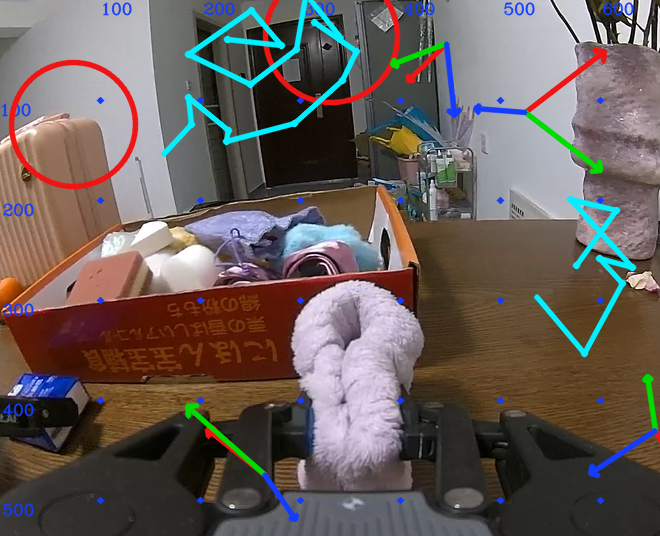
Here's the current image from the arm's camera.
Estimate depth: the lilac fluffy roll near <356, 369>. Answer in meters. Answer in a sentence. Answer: It's roughly 0.11 meters from the lens.
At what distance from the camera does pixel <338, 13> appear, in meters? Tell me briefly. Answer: Estimated at 3.78 meters.
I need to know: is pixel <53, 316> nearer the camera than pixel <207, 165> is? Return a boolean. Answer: True
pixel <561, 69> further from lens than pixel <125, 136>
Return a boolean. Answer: False
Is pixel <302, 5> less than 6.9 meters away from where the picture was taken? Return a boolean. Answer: True
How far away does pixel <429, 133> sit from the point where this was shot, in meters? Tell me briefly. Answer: Close to 2.06 meters.
